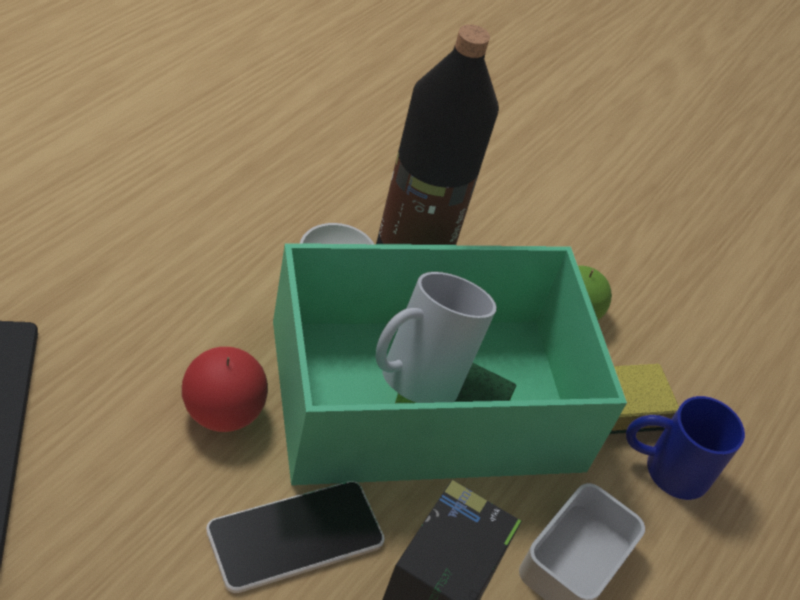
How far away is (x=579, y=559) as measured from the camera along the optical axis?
1017 mm

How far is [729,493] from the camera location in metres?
1.10

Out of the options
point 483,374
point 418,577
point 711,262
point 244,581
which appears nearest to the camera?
point 418,577

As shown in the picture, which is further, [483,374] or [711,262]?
[711,262]

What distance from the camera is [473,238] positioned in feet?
4.21

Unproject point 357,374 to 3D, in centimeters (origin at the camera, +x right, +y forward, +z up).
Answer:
(-4.4, 111.3, -7.7)

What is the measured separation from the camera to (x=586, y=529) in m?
1.04

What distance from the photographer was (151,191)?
1.24 m

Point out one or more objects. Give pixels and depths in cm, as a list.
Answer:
- phone [293,536]: 97.2 cm

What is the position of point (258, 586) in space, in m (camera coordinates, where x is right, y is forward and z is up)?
(-0.123, 0.941, -0.250)

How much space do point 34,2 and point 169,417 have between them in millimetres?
688

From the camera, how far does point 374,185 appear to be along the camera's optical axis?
131.3cm

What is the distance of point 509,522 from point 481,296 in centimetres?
26.1

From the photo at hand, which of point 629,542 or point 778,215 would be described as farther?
point 778,215

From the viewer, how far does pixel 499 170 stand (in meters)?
1.38

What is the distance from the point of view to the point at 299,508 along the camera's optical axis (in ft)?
3.25

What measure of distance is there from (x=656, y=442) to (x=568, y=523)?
0.448ft

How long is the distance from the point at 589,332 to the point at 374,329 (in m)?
0.23
